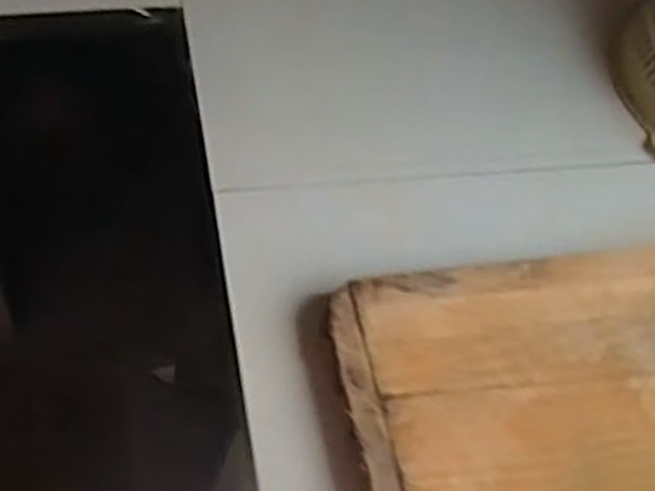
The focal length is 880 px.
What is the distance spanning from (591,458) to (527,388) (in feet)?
0.18

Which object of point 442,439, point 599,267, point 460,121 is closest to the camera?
point 442,439

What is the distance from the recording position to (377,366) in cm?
60.0

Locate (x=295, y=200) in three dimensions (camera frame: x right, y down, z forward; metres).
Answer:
(-0.026, -0.035, 0.687)

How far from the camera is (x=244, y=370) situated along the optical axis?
605 mm

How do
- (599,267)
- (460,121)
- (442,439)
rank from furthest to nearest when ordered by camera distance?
(460,121) → (599,267) → (442,439)

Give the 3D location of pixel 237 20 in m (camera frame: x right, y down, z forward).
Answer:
(-0.078, -0.195, 0.749)

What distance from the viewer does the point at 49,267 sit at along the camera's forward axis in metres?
1.31

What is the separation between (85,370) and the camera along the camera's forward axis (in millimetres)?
1335

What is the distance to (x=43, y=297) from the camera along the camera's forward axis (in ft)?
4.31

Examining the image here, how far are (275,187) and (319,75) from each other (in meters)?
0.12

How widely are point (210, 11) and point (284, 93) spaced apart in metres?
0.10

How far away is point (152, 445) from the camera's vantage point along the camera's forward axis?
1.34 meters

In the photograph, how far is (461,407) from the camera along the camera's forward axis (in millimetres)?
597

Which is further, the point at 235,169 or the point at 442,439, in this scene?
the point at 235,169

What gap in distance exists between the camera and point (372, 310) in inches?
24.19

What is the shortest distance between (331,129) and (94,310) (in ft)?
2.40

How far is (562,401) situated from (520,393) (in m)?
0.03

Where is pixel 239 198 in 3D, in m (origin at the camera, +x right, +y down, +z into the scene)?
(-0.067, -0.036, 0.668)

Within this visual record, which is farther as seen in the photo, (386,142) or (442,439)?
(386,142)

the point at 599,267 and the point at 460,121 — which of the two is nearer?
the point at 599,267

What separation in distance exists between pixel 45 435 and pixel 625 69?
0.97m

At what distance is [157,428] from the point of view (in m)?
1.34
